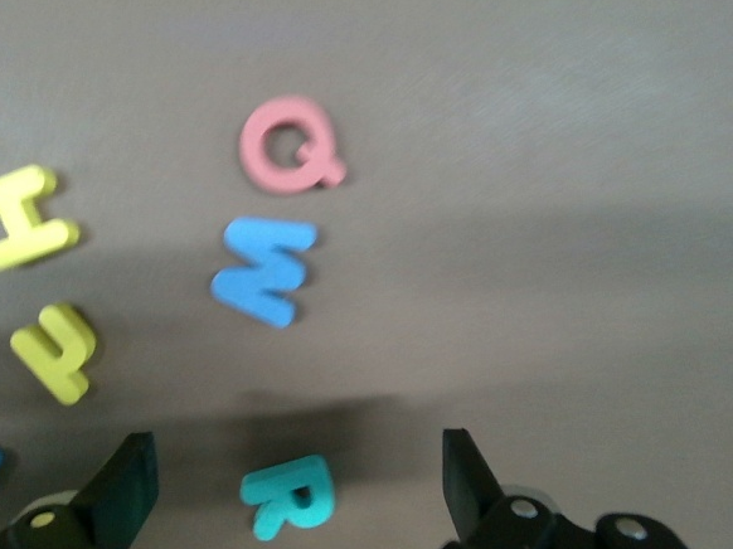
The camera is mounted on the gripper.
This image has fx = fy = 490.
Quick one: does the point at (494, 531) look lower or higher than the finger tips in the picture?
lower
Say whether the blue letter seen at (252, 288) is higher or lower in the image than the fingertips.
higher
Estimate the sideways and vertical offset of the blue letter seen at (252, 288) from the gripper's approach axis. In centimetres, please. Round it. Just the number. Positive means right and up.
(-2, 5)
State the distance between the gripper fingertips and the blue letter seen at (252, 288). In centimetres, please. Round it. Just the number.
5
